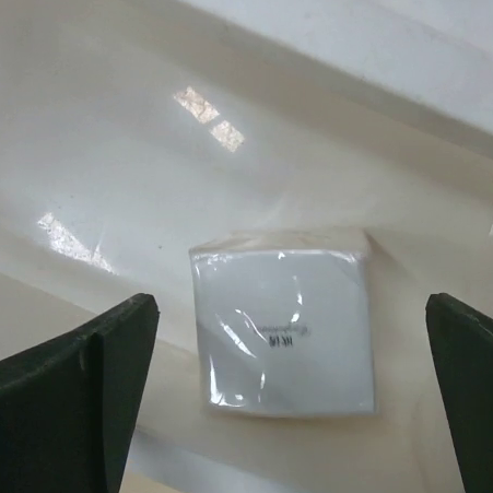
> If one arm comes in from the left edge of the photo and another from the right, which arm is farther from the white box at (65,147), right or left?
right
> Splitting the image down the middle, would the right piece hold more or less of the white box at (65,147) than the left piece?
less
